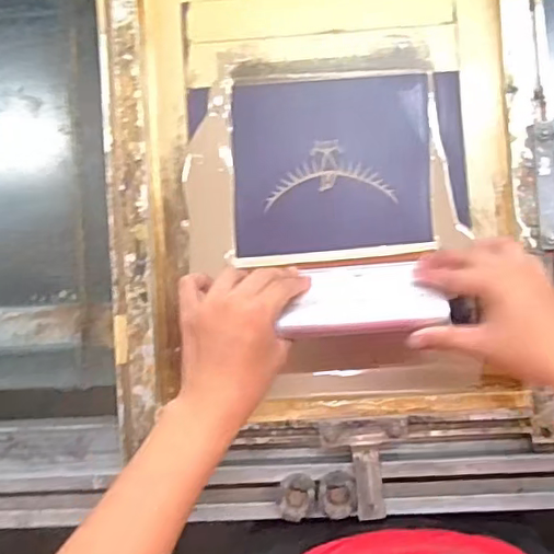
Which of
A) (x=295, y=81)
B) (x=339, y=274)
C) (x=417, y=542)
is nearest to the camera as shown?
(x=417, y=542)

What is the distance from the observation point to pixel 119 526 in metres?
0.432

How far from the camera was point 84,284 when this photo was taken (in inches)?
25.60

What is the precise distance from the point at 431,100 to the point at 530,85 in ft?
0.301

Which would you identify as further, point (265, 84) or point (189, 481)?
point (265, 84)

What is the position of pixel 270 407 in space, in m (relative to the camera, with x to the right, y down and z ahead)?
(-0.003, 0.122, 0.605)

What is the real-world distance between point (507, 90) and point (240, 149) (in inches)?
10.29

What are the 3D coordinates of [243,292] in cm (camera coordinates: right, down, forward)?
(-2.4, 1.2, 51.1)

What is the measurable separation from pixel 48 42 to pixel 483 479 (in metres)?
0.604

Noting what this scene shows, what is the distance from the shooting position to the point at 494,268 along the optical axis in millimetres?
480

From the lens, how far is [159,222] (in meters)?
0.641

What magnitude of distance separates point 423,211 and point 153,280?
0.269 meters

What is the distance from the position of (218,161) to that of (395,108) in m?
0.183

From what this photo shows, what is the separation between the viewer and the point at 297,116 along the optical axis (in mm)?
625

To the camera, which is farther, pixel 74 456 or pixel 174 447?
pixel 74 456

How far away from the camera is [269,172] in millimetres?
626

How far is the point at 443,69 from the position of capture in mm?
598

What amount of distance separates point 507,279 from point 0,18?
561 mm

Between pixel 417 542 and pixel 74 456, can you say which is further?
pixel 74 456

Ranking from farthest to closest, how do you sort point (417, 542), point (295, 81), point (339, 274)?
point (295, 81) > point (339, 274) > point (417, 542)

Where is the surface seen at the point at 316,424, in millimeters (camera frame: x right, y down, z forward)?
(40, 137, 597)

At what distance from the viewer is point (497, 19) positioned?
57.3 cm

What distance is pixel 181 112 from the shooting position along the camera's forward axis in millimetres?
636
